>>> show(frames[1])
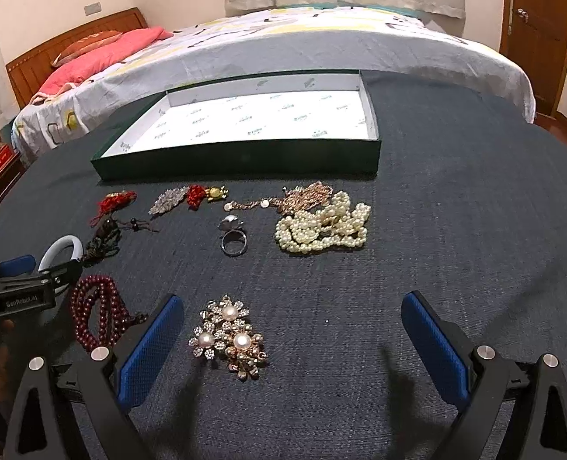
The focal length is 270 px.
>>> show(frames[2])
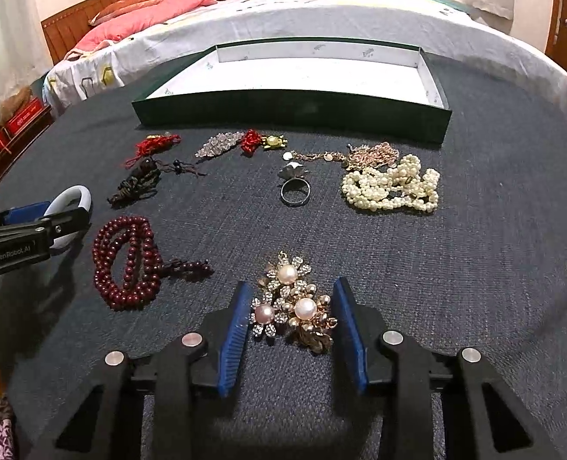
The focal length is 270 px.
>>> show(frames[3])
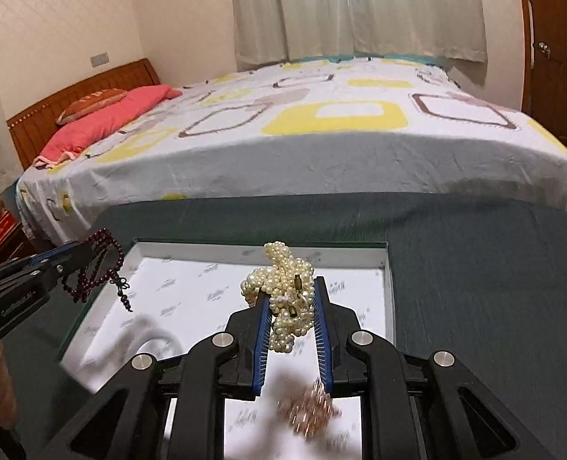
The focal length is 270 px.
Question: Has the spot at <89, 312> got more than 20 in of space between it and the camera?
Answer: no

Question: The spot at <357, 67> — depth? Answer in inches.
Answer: 41.9

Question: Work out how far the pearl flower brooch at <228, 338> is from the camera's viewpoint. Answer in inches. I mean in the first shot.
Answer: 5.3

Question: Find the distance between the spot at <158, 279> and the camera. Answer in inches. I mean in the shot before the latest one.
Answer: 5.6

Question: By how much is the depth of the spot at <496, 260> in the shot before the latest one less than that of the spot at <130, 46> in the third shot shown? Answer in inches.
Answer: 55.2

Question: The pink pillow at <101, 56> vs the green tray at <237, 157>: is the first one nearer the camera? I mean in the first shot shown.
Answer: no

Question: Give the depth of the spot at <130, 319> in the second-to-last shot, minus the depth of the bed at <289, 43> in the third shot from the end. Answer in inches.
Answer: -13.0

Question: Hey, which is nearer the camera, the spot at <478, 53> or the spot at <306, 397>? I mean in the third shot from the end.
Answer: spot at <306, 397>

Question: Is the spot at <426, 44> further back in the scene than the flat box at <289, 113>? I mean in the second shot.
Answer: yes

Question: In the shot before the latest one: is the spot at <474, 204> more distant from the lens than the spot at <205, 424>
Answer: yes

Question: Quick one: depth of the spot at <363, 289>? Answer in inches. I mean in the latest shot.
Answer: 9.8

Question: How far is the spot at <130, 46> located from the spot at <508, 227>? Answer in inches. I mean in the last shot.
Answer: 98.0

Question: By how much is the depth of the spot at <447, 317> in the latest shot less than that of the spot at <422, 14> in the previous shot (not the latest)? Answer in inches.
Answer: 5.3

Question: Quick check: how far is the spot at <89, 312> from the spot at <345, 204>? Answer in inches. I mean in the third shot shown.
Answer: 14.7

